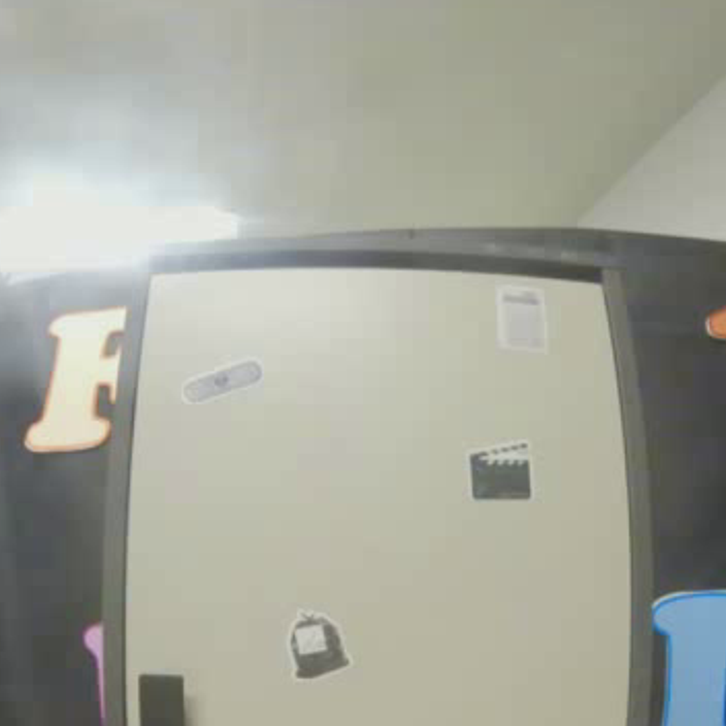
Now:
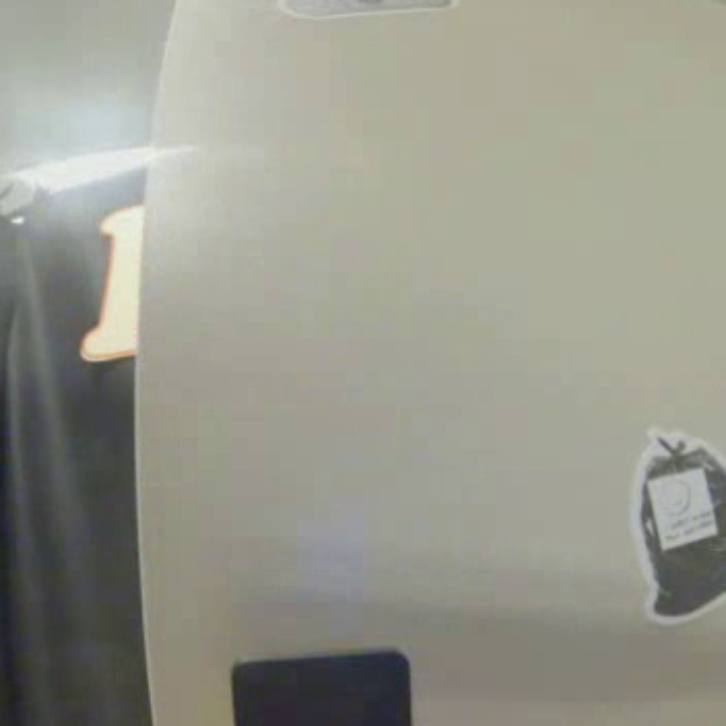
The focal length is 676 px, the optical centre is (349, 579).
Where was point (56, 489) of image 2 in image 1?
out of view
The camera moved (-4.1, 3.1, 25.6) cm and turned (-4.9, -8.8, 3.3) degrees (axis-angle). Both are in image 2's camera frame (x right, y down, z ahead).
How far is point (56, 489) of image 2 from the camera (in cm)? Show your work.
Same point in image 1: out of view, so can't triangulate
Estimated depth ≈ 83.3 cm
